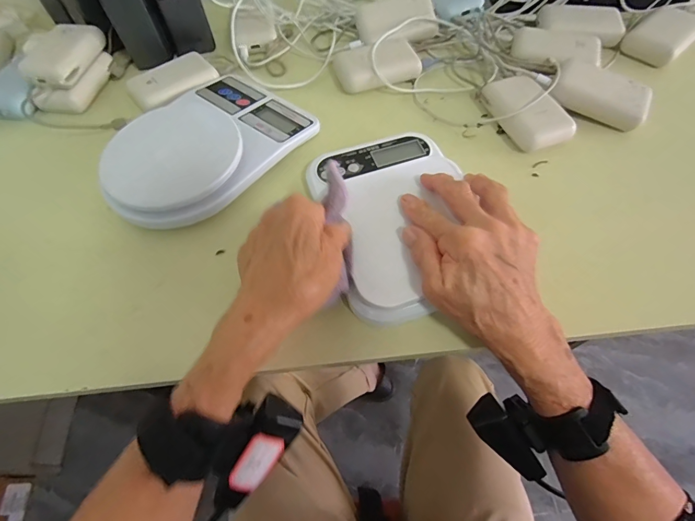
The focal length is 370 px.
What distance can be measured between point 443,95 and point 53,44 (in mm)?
490

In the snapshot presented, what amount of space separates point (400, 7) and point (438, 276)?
415 mm

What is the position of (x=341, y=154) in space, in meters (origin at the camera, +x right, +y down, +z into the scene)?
(-0.006, -0.112, 0.389)

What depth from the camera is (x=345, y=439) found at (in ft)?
3.110

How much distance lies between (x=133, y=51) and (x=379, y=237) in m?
0.434

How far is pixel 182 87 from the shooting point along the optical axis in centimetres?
45.4

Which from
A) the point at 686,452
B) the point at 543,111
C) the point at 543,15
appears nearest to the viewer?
the point at 543,111

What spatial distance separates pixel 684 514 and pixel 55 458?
1229 millimetres

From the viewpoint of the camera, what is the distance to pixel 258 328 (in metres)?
0.213

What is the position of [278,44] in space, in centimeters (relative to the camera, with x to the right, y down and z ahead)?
(-9.6, -29.9, 51.1)

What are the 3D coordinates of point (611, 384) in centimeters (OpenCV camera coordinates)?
(70.3, 33.0, 98.6)

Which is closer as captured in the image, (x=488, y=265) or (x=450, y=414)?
(x=488, y=265)

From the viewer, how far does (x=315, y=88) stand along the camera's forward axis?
1.597ft

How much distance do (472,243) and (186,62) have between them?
1.423 feet

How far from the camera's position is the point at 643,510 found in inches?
10.07

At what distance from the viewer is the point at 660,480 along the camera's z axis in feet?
0.871

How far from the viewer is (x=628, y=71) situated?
1.589ft

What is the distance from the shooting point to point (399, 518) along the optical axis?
0.505 m

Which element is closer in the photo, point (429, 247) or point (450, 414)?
point (429, 247)

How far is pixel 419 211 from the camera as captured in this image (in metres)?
0.312

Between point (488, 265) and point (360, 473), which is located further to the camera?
point (360, 473)

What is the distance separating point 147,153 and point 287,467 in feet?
1.384

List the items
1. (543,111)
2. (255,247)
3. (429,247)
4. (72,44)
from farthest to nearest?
(72,44), (543,111), (429,247), (255,247)
